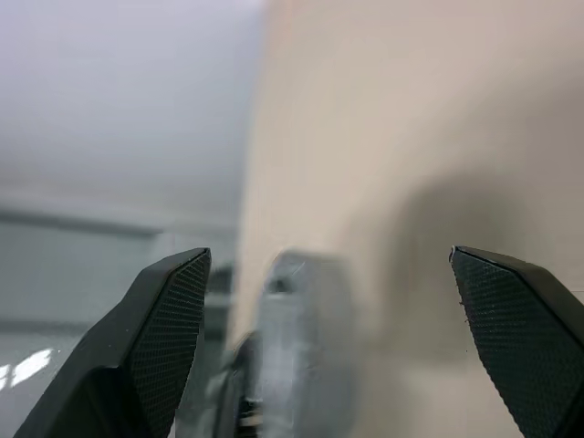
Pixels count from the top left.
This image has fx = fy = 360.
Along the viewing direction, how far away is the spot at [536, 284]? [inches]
2.8 in

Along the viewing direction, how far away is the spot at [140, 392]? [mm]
61 mm

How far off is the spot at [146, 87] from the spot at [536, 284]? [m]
0.886 m

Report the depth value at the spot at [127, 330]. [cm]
6.1 cm

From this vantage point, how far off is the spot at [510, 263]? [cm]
8.0 cm

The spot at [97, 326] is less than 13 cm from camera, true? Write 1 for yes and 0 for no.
1

